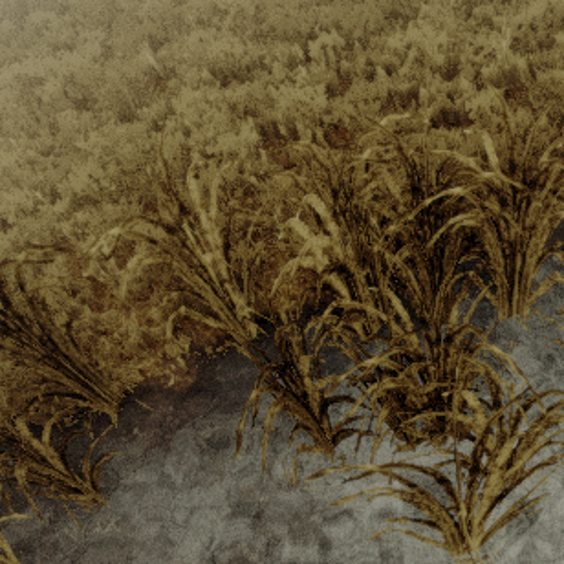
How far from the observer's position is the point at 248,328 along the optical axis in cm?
454

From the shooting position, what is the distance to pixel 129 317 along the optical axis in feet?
17.6

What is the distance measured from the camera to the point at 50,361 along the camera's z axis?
4.08 m

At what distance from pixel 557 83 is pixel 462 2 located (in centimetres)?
234

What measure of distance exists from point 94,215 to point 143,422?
234cm

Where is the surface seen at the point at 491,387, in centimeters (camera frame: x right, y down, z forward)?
(92, 45, 262)

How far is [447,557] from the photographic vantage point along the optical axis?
362 cm

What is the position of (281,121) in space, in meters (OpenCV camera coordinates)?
(-0.01, -1.69, 5.97)

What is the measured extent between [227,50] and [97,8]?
326 centimetres

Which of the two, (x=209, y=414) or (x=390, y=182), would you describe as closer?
(x=390, y=182)

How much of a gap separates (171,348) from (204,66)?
3904 millimetres

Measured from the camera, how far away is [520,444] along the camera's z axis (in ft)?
10.1

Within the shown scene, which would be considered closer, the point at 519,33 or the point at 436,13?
the point at 519,33

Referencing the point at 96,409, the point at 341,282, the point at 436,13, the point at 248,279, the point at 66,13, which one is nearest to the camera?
the point at 341,282

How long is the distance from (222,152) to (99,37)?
13.5 feet

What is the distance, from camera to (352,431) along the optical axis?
12.0 ft

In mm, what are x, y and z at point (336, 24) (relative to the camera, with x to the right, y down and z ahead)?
(667, -3175, 6890)

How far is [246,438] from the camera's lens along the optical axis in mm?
4371

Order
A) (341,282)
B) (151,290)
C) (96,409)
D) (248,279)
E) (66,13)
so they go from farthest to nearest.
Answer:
(66,13)
(151,290)
(96,409)
(248,279)
(341,282)

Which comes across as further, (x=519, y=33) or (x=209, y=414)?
(x=519, y=33)

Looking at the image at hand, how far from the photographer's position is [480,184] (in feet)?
9.87

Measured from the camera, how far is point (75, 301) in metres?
5.44

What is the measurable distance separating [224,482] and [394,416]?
146cm
